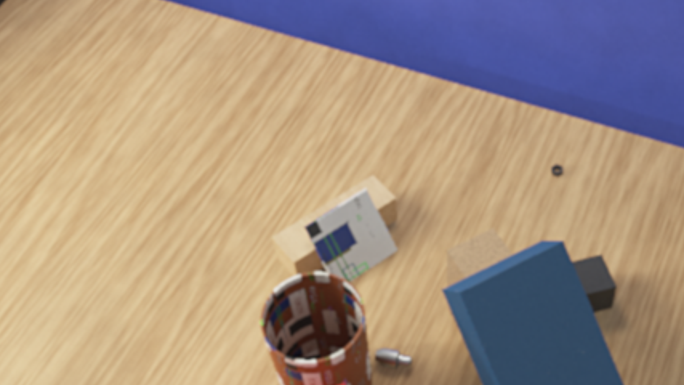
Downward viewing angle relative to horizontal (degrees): 51 deg
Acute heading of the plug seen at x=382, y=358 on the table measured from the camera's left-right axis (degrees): 18 deg
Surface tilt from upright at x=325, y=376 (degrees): 1 deg
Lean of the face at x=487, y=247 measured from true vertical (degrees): 90 deg
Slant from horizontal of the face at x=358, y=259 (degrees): 51 deg
